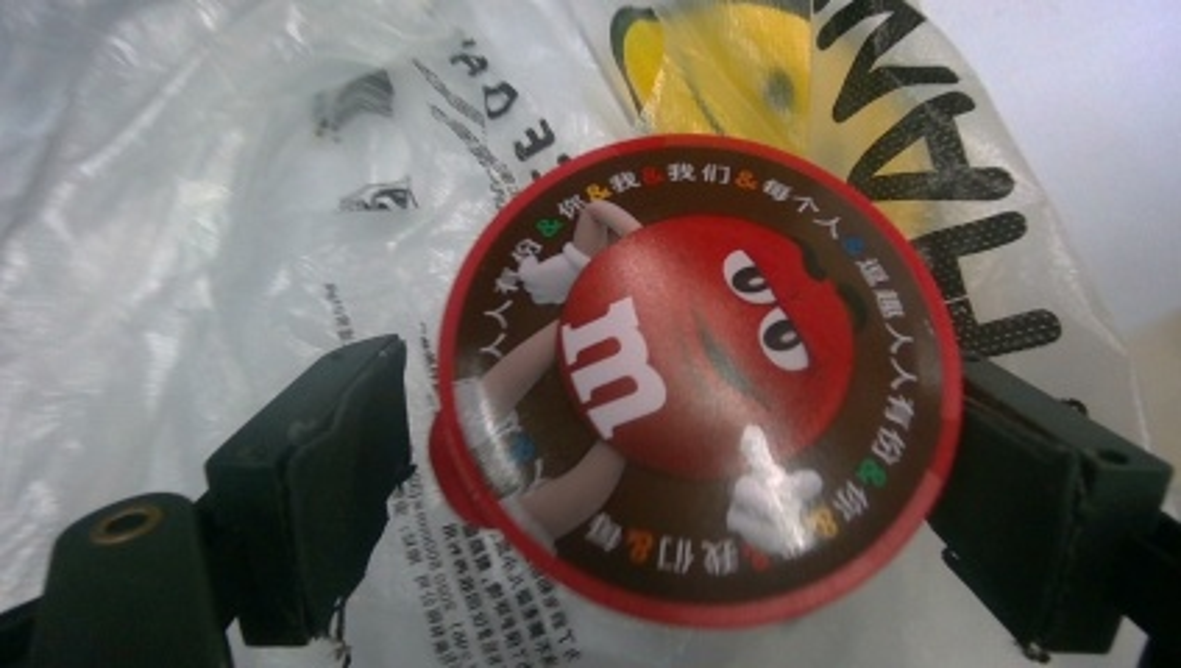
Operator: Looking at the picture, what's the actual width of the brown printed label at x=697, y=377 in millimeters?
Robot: approximately 59 mm
